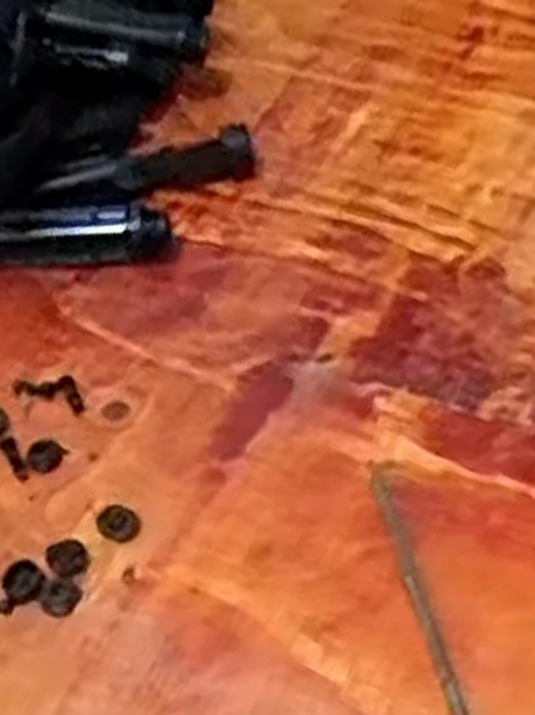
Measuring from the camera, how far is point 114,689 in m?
0.43

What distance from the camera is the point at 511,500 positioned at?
0.47 metres

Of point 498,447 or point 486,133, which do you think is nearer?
point 498,447

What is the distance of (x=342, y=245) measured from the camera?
564 mm

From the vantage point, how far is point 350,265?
55.6 centimetres

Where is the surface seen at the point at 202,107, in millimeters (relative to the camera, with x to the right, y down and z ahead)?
(-32, -122, 633)

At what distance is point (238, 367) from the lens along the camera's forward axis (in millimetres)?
521

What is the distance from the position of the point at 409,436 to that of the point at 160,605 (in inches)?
4.61

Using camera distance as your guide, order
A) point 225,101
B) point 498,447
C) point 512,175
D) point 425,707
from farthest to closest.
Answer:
1. point 225,101
2. point 512,175
3. point 498,447
4. point 425,707

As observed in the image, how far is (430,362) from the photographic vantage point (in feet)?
1.70

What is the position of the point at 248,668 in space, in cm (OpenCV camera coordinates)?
(-0.6, 10.7, 43.3)

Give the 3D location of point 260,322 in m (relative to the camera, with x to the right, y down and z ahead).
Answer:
(-0.003, -0.014, 0.538)

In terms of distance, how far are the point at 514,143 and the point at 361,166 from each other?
0.231ft

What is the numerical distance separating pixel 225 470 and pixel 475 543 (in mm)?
100

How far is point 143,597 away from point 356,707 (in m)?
0.09

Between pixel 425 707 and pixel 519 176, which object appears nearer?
pixel 425 707

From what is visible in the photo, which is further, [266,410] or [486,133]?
[486,133]

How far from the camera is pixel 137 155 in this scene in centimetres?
60.9

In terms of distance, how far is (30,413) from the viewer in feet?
1.69

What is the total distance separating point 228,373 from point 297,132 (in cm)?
15.4

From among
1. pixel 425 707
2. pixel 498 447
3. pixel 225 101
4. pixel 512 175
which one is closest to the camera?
pixel 425 707

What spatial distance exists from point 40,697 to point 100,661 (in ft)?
0.08

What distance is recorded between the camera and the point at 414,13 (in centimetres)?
66.8
